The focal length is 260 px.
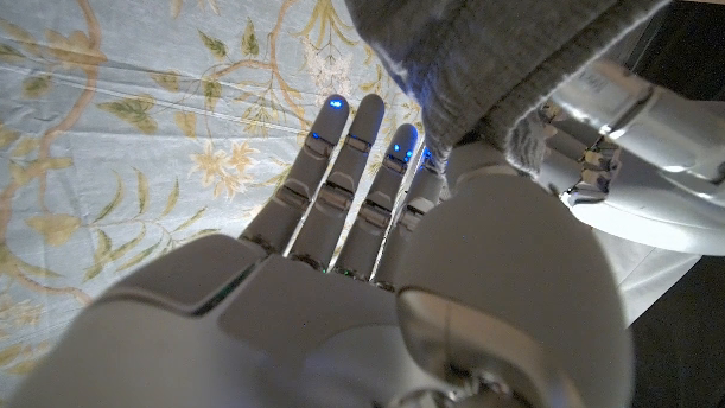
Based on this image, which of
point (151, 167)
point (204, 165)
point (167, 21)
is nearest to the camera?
point (167, 21)

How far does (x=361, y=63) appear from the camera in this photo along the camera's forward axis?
55.6 cm

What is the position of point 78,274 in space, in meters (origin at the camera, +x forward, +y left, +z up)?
(0.368, 0.388, -0.090)

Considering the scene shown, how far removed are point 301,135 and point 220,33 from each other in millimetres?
198

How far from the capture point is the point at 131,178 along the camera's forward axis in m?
0.363

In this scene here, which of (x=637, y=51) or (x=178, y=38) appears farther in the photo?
(x=637, y=51)

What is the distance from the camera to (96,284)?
38.8 centimetres

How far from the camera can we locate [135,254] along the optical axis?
40.7 cm

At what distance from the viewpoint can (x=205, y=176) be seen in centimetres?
43.1

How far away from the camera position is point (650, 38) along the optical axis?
51.47 inches

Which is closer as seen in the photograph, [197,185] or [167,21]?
[167,21]

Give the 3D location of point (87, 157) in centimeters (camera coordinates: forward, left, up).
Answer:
(32.4, 32.8, 5.1)

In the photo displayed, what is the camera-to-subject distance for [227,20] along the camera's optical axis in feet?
1.193

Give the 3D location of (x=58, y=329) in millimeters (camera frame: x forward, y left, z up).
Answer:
(379, 429, -164)

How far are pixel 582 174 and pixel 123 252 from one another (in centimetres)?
54.2

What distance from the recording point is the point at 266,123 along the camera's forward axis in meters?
0.464

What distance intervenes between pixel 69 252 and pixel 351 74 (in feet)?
1.677

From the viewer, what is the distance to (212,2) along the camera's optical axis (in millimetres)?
345

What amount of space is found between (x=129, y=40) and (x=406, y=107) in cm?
58.0

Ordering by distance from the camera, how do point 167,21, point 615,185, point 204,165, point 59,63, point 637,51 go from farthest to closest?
point 637,51 > point 204,165 > point 167,21 > point 59,63 > point 615,185

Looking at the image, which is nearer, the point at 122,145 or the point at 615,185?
the point at 615,185

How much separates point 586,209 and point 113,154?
483mm

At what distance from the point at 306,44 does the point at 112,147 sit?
30.9 centimetres
